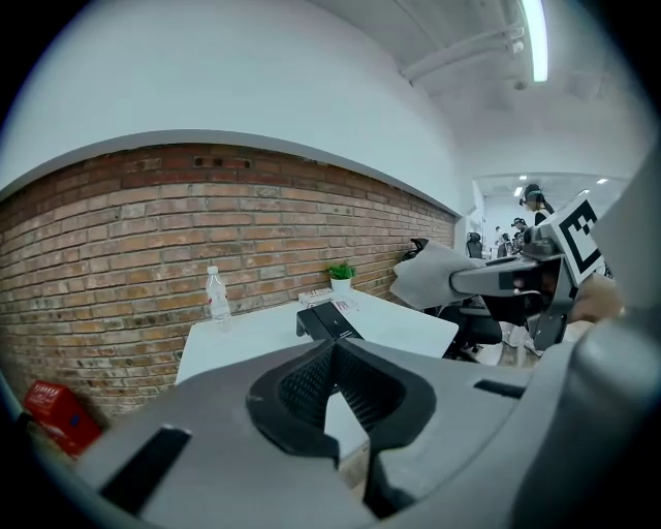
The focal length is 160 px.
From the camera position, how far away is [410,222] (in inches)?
50.91

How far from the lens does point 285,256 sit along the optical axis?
27.11 inches

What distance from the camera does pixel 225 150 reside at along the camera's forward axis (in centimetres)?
47.4

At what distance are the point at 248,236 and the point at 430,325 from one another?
765 millimetres

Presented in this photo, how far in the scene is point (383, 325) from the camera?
50.3cm

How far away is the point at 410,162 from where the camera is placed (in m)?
0.971

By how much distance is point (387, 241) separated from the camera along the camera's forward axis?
1117 millimetres

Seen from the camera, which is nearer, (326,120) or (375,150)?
(326,120)

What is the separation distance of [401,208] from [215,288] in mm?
1321

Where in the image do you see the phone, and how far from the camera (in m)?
[327,319], 0.420 m

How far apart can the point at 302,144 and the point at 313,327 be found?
65.4cm

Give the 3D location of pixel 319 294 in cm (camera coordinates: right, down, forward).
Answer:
(-5.9, 14.8, 73.1)

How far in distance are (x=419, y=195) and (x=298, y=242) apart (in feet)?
3.937

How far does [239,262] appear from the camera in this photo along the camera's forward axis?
0.574 meters

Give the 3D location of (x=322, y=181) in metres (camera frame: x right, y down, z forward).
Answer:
(-0.048, -0.427, 0.750)

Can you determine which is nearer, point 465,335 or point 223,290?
point 223,290

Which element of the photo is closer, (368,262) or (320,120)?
(320,120)

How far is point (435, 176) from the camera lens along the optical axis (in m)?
1.251
